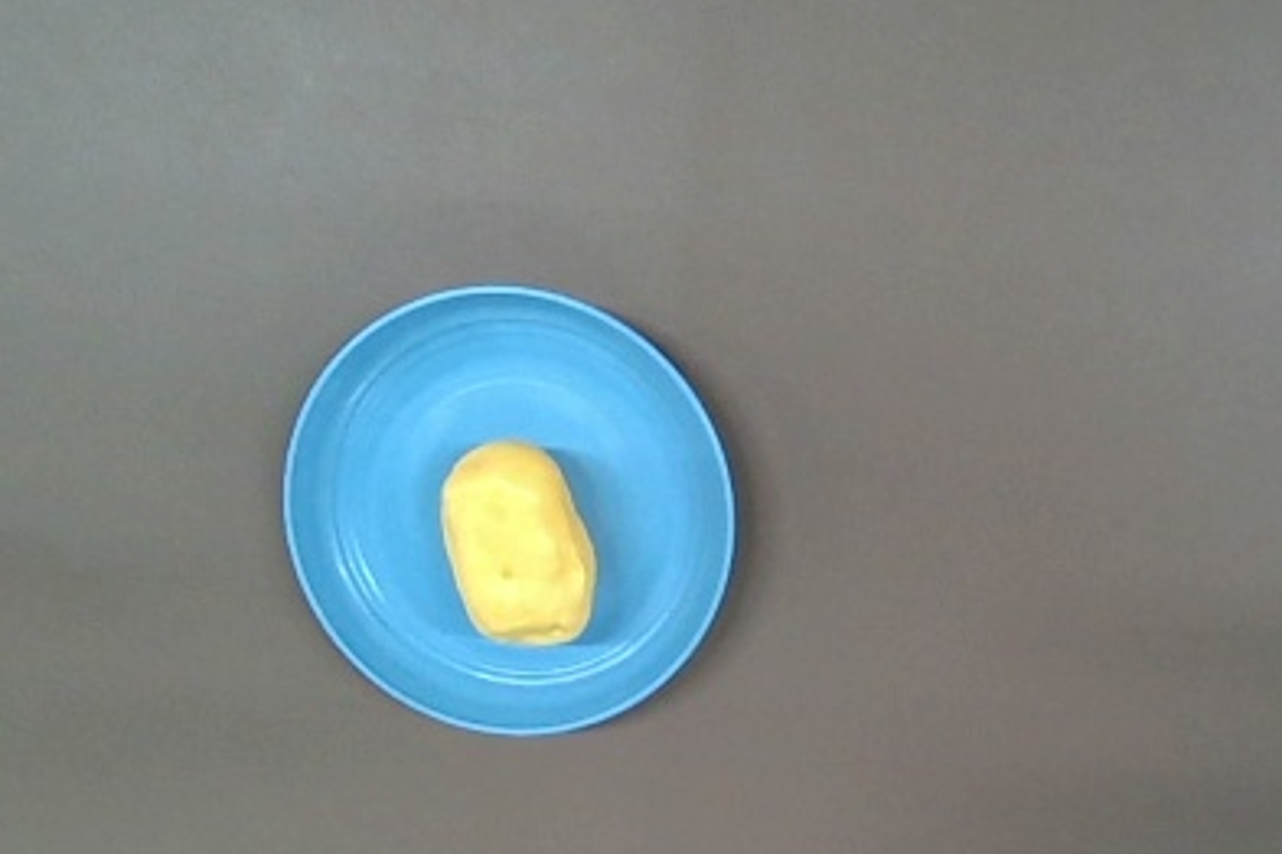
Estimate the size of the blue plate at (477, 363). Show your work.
Physical size ≈ 19.8 cm
Edges: (285, 510), (732, 510)
Size in pixels = 732 - 285 = 447 px
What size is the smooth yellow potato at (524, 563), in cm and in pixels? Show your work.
Physical size ≈ 8.8 cm
Edges: (490, 443), (547, 643)
Size in pixels = sqrt((547 - 490)^2 + (643 - 443)^2) = 208 px
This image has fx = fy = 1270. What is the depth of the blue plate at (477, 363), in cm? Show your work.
Distance = focal length * physical size / size in pixels = 1270 * 19.8 / 447 = 56.3 cm
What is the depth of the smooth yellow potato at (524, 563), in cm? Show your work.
Distance = focal length * physical size / size in pixels = 1270 * 8.8 / 208 = 53.7 cm
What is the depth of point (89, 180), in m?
0.546
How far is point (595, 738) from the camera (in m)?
0.600
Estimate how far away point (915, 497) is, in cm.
56.5
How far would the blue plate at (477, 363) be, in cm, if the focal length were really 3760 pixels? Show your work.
Distance = focal length * physical size / size in pixels = 3760 * 19.8 / 447 = 166.6 cm
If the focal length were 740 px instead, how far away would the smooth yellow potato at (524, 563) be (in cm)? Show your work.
Distance = focal length * physical size / size in pixels = 740 * 8.8 / 208 = 31.3 cm
